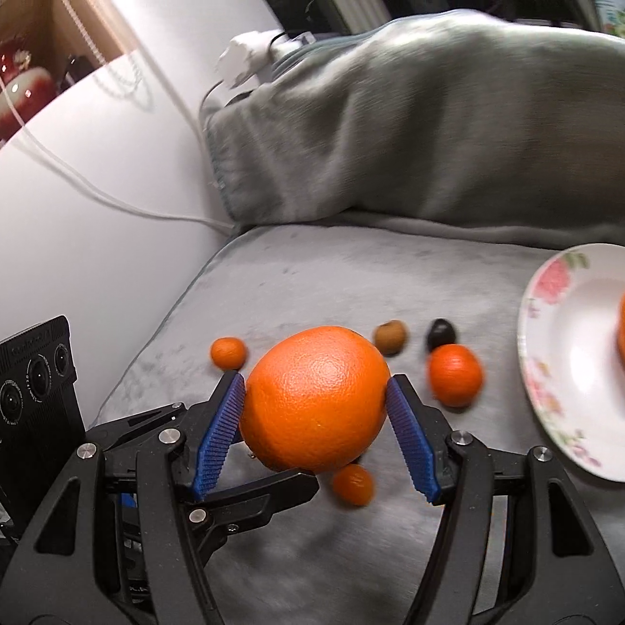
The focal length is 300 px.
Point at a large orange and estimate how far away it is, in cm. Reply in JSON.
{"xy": [314, 408], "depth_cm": 10.4}
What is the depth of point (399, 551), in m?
0.122
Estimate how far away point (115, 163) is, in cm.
32.1
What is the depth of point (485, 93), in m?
0.148
